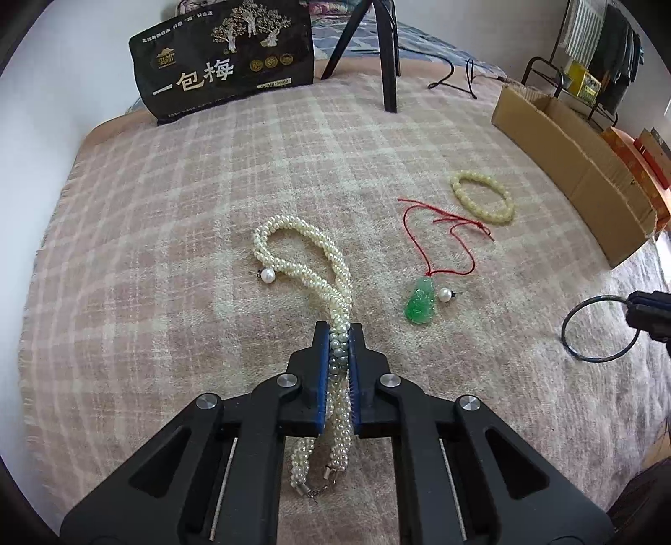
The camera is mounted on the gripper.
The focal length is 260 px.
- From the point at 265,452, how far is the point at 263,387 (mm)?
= 27
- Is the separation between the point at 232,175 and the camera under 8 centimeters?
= Nope
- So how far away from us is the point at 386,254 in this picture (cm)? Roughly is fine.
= 16
